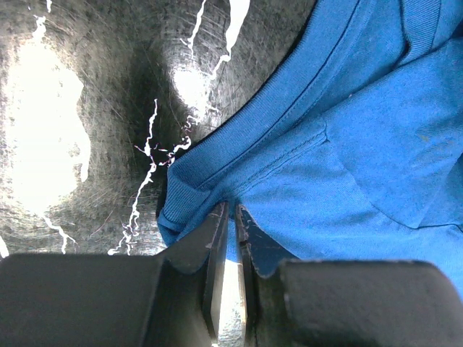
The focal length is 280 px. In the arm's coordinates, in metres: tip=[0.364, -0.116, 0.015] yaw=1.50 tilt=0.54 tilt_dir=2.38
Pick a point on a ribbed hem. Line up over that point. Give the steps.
Ribbed hem: at (187, 202)
Where the gripper would land: (228, 212)
Error right in the picture ≈ -0.022 m
Error up in the picture ≈ 0.009 m
Picture right, in the arm's axes = (cos(yaw), sin(yaw)) = (cos(1.50), sin(1.50)) = (0.071, 0.997)
Picture up, in the arm's axes = (-sin(yaw), cos(yaw)) = (-0.997, 0.071)
Move = error right × picture right + error up × picture up = -0.022 × (0.071, 0.997) + 0.009 × (-0.997, 0.071) = (-0.011, -0.021) m
New position = tip + move = (0.364, -0.116) + (-0.011, -0.021) = (0.353, -0.137) m
Distance to move = √((-0.011)² + (-0.021)²) = 0.024 m
Lined up already (within 0.02 m)? 0.024 ≥ 0.02, so no
